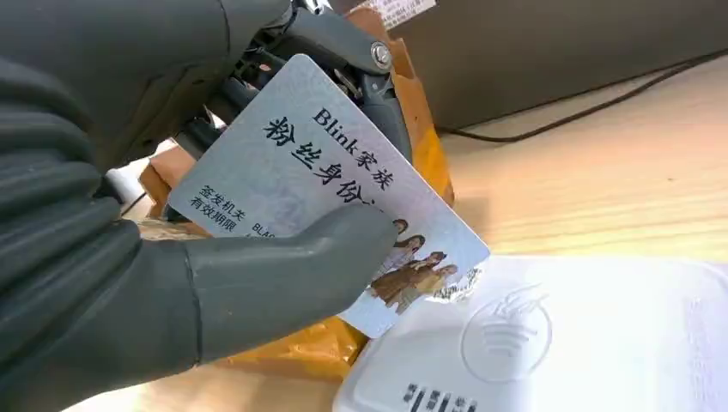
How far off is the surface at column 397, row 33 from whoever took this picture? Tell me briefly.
The camera is separated from the surface at column 397, row 33 by 0.339 m.
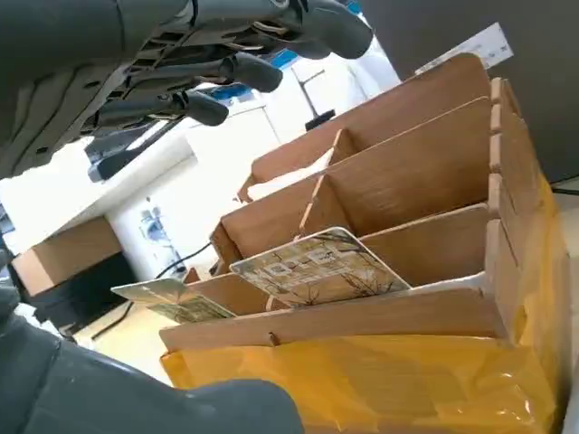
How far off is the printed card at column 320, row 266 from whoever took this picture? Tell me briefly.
The camera is separated from the printed card at column 320, row 266 by 0.142 m.
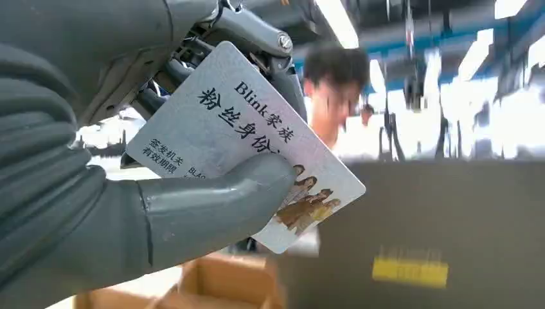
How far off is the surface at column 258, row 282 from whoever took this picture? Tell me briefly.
The camera is separated from the surface at column 258, row 282 by 0.285 m.
